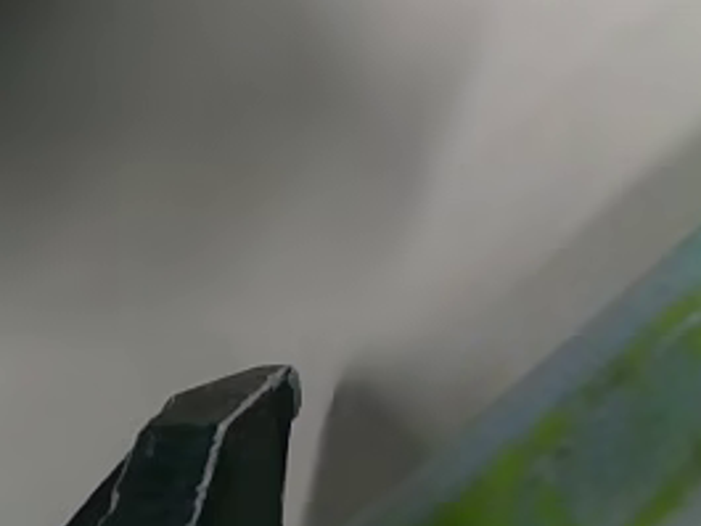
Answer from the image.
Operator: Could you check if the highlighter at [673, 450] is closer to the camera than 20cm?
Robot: Yep.
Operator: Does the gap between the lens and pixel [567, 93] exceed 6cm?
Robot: Yep.
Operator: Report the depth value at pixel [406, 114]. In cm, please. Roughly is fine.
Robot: 14
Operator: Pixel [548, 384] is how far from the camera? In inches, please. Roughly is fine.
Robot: 4
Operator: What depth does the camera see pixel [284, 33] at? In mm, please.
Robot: 151
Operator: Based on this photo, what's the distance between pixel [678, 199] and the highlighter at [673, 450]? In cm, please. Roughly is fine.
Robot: 4
